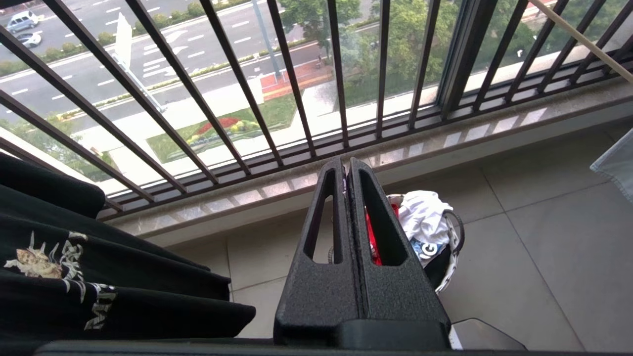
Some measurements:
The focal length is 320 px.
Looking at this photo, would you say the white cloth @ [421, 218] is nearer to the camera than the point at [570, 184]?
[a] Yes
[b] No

a

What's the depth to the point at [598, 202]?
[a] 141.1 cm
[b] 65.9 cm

a

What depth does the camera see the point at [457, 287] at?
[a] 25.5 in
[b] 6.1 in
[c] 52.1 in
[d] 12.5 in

c

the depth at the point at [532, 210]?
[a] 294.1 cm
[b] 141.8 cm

b

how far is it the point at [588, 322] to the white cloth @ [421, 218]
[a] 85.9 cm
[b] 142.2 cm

a

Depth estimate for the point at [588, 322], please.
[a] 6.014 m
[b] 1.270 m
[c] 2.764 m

b

